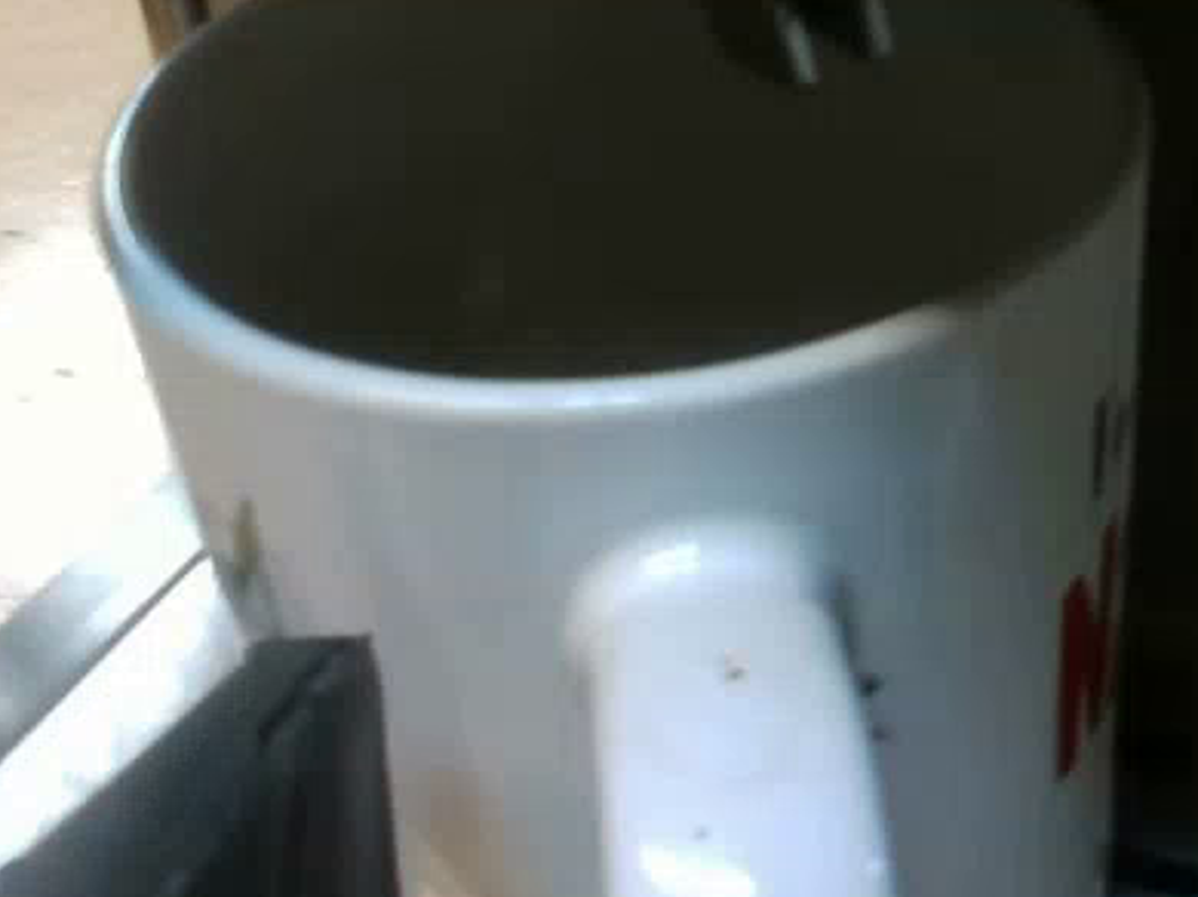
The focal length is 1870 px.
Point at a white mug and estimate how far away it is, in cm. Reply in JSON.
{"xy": [680, 394], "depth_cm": 12.0}
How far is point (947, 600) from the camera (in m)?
0.135
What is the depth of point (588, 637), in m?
0.126
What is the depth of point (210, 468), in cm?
13.9
